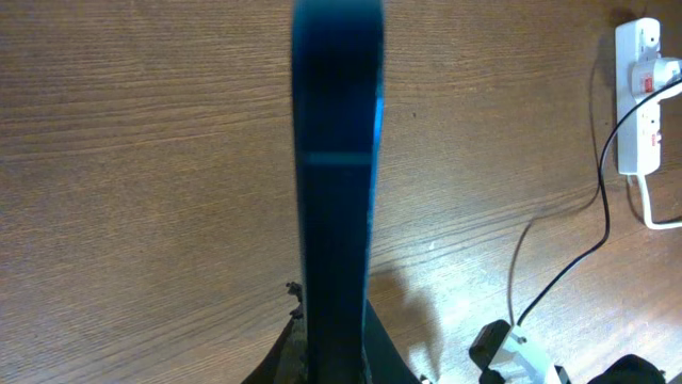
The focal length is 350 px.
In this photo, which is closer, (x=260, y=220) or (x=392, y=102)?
(x=260, y=220)

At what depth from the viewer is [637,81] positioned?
0.45m

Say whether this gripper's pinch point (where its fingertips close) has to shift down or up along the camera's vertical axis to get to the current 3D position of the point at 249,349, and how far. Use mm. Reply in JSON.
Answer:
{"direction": "down", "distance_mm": 103}

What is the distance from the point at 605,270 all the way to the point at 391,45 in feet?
1.51

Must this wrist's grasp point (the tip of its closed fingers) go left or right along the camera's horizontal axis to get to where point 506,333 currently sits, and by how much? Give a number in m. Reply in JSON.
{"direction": "right", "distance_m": 0.142}

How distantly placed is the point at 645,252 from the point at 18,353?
768mm

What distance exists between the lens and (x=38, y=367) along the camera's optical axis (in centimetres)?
24.0

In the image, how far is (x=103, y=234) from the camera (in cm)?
25.0

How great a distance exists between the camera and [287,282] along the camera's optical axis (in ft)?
1.01

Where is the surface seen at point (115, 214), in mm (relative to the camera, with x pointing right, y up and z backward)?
(-166, -17, -253)

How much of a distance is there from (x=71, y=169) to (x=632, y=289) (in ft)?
2.40

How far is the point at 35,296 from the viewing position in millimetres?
237

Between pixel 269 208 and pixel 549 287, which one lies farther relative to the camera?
pixel 549 287

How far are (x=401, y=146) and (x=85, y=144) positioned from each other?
0.862 ft

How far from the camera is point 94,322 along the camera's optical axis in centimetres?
25.2

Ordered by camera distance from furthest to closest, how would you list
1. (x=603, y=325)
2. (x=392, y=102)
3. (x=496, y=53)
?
(x=603, y=325) > (x=496, y=53) > (x=392, y=102)

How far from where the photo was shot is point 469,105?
0.38 metres

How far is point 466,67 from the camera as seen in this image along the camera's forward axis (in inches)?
14.69

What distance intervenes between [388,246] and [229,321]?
162 mm

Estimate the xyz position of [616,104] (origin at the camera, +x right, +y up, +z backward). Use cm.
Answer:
(38.7, 12.5, -48.2)

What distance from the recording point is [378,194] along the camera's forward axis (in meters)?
0.34

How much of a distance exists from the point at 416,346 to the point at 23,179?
1.214 feet

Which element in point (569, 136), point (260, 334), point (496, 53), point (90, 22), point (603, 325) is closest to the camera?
point (90, 22)

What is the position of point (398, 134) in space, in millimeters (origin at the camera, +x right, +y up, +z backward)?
(56, 57, -344)

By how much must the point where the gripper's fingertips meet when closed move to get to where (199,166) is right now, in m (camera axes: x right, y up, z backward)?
(-0.111, 0.054, -0.178)

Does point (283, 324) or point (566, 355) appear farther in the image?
point (566, 355)

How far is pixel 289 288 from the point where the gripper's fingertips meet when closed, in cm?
22.6
